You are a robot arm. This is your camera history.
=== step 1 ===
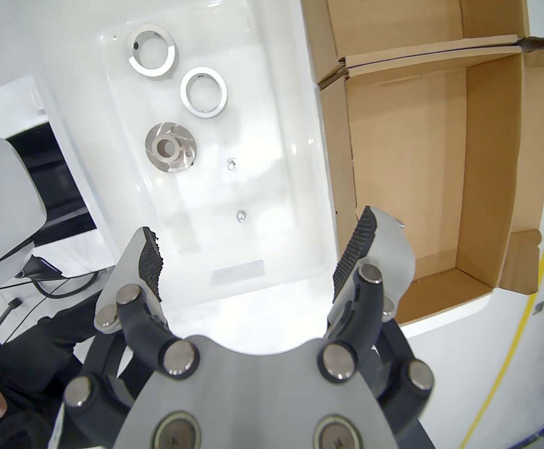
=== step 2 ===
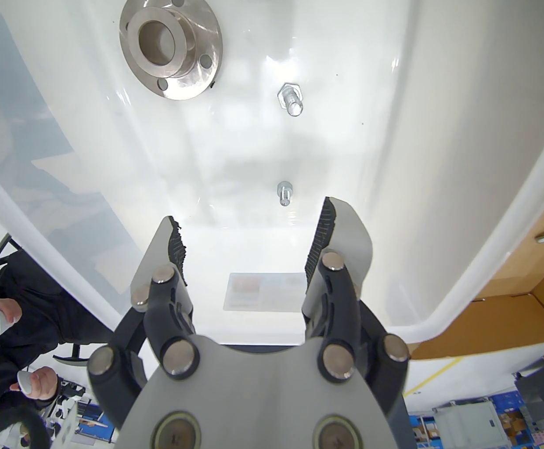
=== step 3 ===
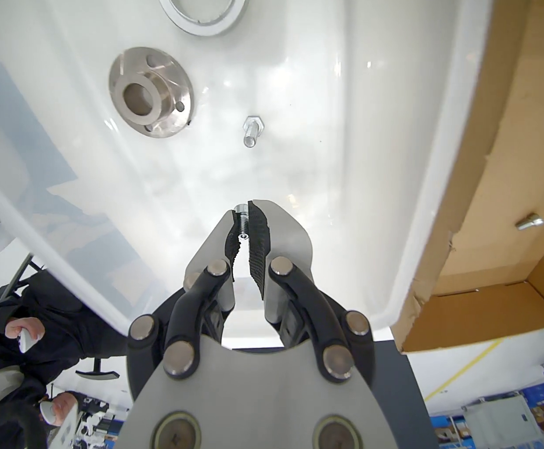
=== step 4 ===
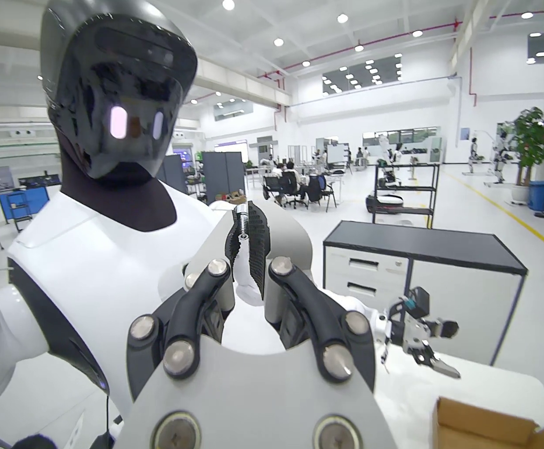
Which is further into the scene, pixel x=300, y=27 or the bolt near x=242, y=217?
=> Pixel x=300, y=27.
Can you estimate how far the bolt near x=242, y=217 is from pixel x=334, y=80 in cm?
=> Around 865.7 centimeters.
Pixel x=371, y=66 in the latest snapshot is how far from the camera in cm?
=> Around 635.3 centimeters.
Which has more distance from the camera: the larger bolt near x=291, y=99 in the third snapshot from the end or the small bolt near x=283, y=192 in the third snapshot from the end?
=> The small bolt.
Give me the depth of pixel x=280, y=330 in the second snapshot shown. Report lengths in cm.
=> Around 13.2 centimeters.
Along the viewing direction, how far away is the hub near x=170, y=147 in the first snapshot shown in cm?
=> Around 22.2 centimeters.
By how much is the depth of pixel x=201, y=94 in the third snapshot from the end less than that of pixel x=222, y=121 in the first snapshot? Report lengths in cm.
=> 10.8 centimeters.
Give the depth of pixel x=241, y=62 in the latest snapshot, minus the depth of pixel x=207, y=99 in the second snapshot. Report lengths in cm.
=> 580.7 centimeters.
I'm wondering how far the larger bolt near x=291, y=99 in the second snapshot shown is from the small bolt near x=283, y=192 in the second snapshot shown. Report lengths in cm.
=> Around 7.2 centimeters.
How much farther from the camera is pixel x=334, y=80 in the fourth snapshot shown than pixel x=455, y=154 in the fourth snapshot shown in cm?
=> Around 90.6 centimeters.
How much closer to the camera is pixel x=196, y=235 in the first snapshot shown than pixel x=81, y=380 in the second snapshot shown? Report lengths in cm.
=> 325.0 centimeters.
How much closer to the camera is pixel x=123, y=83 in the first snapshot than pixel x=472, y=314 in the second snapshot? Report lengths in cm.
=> 5.0 centimeters.
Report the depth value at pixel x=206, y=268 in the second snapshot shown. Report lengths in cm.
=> Around 24.6 centimeters.
